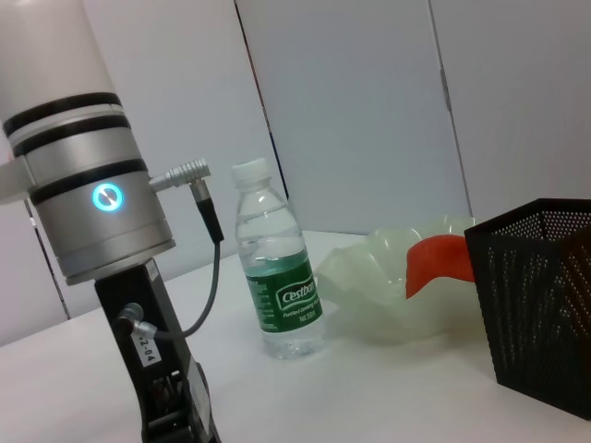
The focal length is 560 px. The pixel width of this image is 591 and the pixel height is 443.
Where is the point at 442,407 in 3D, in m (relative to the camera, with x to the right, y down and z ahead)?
(0.093, 0.122, 0.371)

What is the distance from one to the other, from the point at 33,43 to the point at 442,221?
17.66 inches

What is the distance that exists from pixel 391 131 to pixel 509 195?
18.7 centimetres

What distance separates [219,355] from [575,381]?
33.2 cm

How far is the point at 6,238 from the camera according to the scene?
807 mm

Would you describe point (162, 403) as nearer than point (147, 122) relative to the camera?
Yes

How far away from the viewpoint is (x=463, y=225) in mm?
602

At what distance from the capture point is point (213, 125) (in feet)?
3.079

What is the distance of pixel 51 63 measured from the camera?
29.0 centimetres

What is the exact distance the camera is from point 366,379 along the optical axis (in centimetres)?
43.1

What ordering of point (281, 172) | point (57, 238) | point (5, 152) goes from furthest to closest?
point (281, 172), point (5, 152), point (57, 238)

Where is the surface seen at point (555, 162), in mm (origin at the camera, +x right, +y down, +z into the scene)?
(251, -60, 560)

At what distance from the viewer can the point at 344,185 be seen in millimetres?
862

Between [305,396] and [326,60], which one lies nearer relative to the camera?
[305,396]

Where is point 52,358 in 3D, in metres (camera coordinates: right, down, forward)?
(-0.296, 0.161, 0.670)

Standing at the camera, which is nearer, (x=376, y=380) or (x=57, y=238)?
(x=57, y=238)

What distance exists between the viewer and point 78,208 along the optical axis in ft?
0.964

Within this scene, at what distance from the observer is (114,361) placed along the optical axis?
0.611m

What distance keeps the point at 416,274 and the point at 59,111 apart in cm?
31.3

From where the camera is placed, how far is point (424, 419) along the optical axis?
363 millimetres

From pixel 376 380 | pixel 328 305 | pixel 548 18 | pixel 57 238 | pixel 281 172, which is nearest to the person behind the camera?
pixel 57 238

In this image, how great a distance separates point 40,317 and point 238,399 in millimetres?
505

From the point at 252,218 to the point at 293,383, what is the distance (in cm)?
14.1
